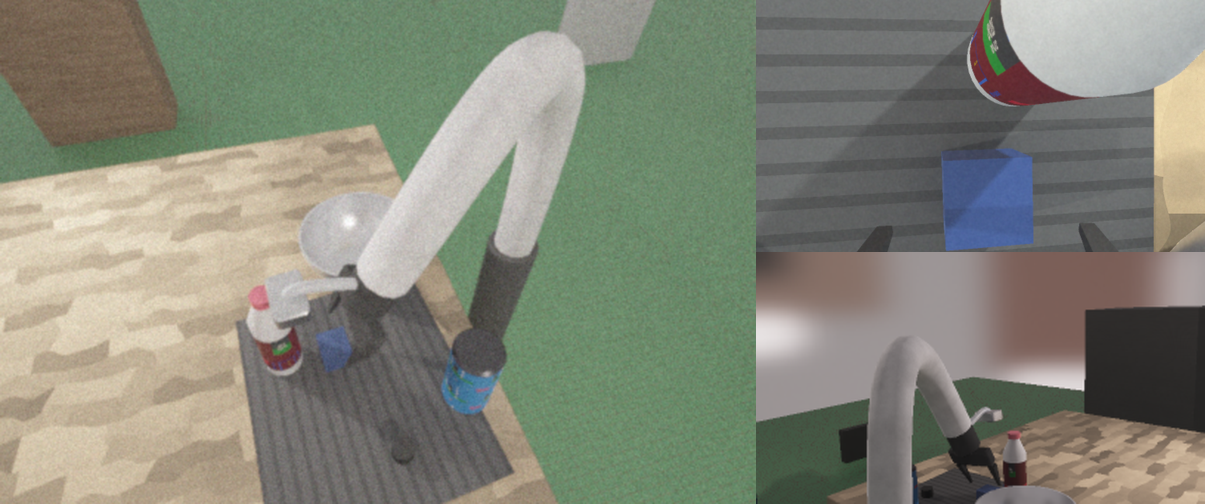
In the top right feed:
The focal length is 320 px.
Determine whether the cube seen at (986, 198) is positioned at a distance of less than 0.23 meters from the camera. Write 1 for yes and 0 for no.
1
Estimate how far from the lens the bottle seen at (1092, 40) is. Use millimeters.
68 millimeters
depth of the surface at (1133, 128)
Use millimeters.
206 millimeters
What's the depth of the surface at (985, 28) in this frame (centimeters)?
12.1 centimeters
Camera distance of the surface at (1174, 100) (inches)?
8.3 inches
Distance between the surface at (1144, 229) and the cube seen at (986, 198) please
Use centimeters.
12.4 centimeters
